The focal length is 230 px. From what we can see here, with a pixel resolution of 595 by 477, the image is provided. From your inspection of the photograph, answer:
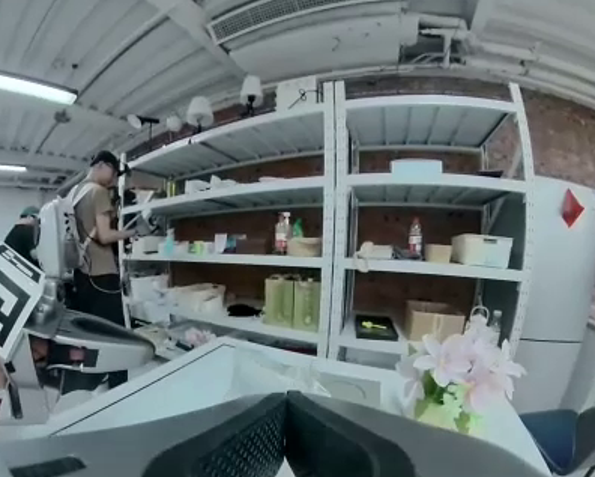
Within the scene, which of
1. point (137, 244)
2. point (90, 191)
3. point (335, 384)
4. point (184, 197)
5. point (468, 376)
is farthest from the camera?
point (137, 244)

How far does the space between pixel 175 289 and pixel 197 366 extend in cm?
137.6

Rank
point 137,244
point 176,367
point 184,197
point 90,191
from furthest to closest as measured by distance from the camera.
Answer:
point 137,244, point 184,197, point 90,191, point 176,367

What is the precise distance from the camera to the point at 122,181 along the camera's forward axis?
190.8 centimetres

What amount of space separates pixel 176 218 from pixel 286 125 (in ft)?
5.48

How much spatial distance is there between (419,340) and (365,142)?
138.1 centimetres

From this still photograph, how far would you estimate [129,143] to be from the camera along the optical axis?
2.77 meters

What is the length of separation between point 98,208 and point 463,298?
2.51 meters

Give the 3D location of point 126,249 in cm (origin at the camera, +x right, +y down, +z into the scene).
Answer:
(-159.5, 4.2, 183.7)

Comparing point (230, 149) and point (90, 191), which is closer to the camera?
point (90, 191)

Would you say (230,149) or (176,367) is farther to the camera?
(230,149)

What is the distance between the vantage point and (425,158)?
159.2cm

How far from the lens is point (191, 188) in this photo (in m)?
1.57

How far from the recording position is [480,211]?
1.44 m

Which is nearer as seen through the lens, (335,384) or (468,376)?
(468,376)

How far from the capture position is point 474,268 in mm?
927

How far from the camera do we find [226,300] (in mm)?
1836

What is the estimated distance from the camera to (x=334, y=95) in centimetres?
119.6

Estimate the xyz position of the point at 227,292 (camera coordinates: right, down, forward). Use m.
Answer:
(-0.687, 0.518, 2.120)

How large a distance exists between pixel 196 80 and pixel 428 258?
2720 mm

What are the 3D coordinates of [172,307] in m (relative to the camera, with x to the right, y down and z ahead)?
(-1.001, 0.522, 1.599)

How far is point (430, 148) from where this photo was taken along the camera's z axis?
154.3 centimetres

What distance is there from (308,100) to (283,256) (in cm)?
93.3
